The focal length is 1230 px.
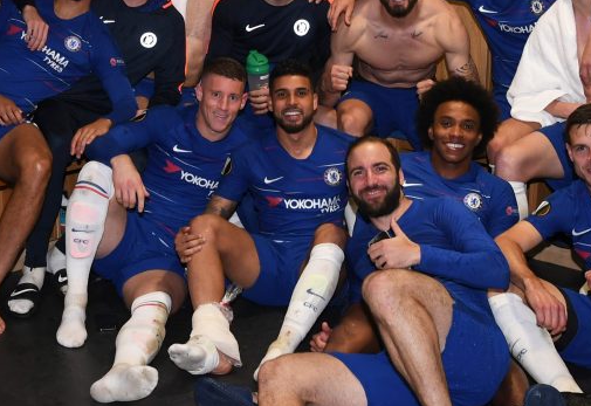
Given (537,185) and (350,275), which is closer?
(350,275)

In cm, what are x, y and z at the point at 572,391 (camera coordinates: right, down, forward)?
(76, 52, 338)

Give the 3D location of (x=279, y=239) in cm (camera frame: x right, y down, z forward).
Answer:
(-5, 12, 405)

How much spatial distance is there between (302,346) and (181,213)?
620 millimetres

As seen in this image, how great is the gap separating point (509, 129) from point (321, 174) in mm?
801

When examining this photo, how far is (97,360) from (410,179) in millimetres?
1124

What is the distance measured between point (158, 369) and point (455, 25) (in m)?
1.77

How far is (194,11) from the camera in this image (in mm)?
4848

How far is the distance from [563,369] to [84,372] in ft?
4.70

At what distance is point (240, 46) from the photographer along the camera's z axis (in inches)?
186

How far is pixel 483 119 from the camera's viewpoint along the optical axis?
3934 mm

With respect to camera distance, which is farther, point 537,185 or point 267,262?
point 537,185

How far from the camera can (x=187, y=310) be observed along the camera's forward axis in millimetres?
4268

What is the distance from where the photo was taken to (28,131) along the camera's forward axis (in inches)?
169

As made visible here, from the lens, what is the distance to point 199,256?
3867 millimetres

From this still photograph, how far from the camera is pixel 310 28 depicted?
474 cm

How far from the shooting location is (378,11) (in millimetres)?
4705

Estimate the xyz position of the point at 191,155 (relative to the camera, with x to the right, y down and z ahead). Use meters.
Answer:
(-0.35, -0.16, 4.17)

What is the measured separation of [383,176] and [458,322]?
1.49ft

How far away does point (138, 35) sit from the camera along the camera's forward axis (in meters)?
4.64
